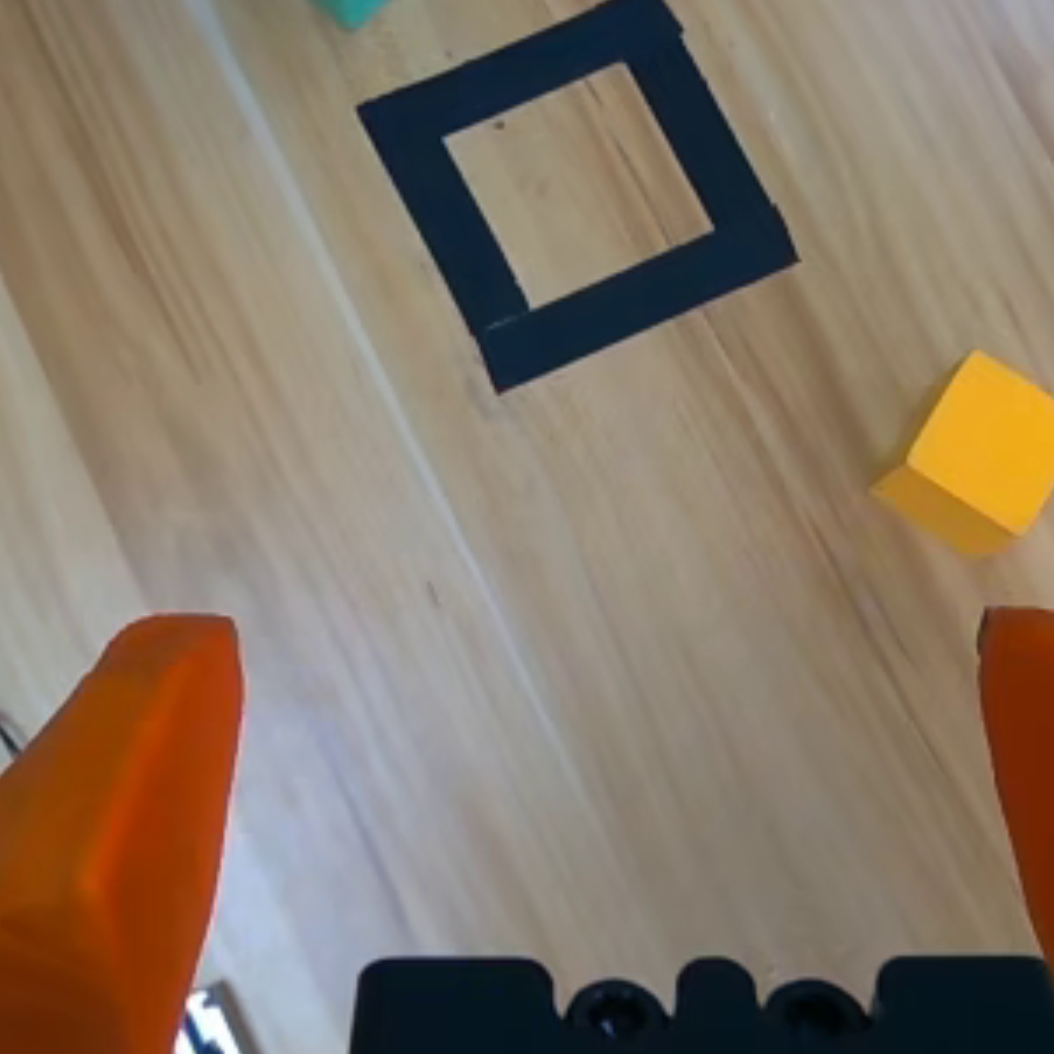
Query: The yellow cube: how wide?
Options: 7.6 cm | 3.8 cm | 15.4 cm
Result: 3.8 cm
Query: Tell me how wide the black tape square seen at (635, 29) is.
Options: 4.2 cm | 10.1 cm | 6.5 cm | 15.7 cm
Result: 10.1 cm
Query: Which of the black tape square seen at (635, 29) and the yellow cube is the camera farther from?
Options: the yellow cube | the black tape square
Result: the black tape square
